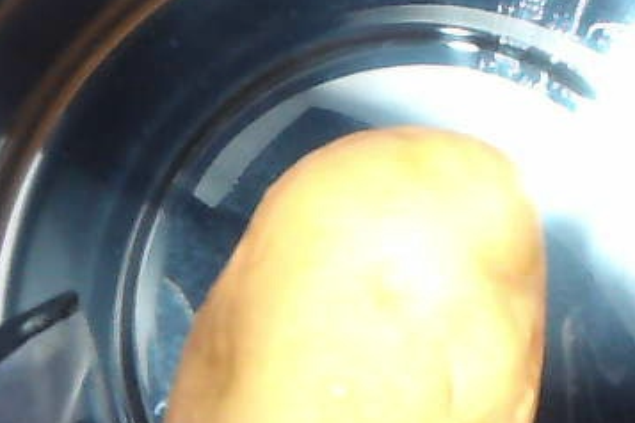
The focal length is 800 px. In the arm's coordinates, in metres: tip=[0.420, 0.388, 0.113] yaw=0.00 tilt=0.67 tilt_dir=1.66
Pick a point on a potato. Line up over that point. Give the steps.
Potato: at (363, 349)
Spot straight below the gripper: (367, 314)
Gap right in the image ≈ 0.001 m
Gap up in the image ≈ -0.007 m
Image right, in the arm's axes = (cos(yaw), sin(yaw)) = (cos(0.00), sin(0.00)) = (1.000, 0.000)
Image up, in the arm's axes = (-sin(yaw), cos(yaw)) = (0.000, 1.000)
Move = gap right × image right + gap up × image up = 0.001 × (1.000, 0.000) + (-0.007) × (0.000, 1.000) = (0.001, -0.007) m
Target = tip + move = (0.420, 0.388) + (0.001, -0.007) = (0.421, 0.381) m
Length of the move = √(0.001² + (-0.007)²) = 0.007 m
Lined up before moving (within 0.02 m)? 0.007 < 0.02, so yes
